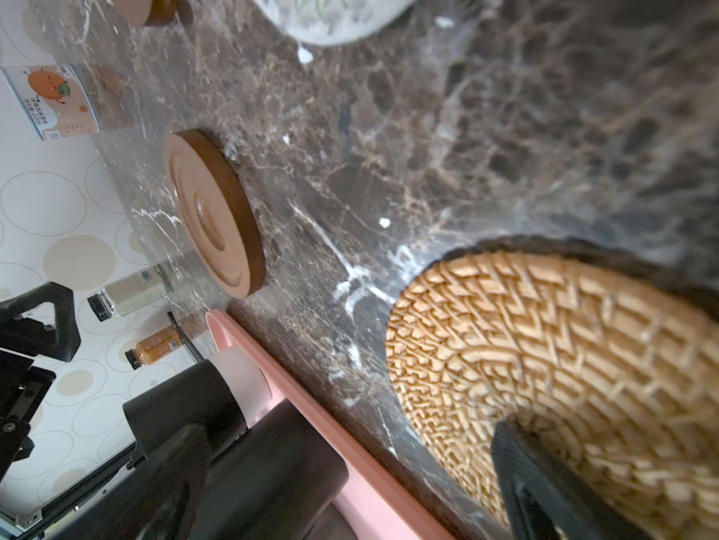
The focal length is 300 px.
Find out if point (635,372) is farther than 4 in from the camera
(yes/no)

no

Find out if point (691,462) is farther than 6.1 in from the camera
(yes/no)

no

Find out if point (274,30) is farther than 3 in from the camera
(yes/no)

yes

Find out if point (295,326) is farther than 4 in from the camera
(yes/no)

yes

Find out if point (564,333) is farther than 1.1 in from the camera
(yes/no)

yes

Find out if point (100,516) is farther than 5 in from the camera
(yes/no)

no

